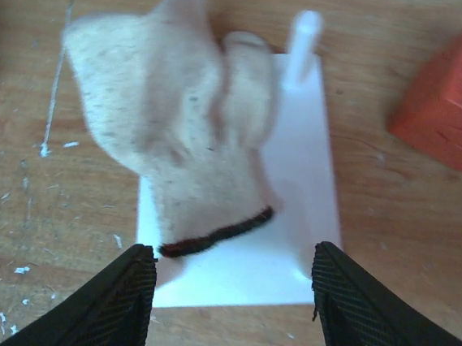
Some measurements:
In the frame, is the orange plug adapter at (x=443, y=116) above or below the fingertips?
In the frame, the orange plug adapter at (x=443, y=116) is above the fingertips.
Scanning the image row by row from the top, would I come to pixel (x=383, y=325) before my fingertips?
No.
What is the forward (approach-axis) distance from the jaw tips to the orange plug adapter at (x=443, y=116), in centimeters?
9.1 cm.
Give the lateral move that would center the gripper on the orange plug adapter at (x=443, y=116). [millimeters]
That's 113 mm right.
